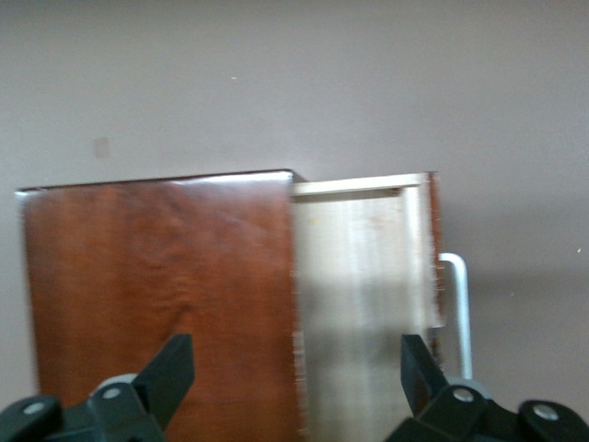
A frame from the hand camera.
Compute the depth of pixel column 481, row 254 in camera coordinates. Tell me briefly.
Somewhere near 48.9 centimeters.

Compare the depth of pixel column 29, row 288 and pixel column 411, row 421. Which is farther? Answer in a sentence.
It would be pixel column 29, row 288.

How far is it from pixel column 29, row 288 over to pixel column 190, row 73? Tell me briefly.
Estimated: 34.9 centimeters.

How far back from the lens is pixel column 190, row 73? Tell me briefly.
51.7 centimeters from the camera.

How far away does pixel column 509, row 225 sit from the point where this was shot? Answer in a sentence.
I'd say 48.3 centimeters.

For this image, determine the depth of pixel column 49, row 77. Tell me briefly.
About 54.0 centimeters from the camera.

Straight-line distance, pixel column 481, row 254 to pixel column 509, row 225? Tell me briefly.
5.4 centimeters or so.

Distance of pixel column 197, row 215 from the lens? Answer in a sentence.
I'd estimate 31.3 centimeters.

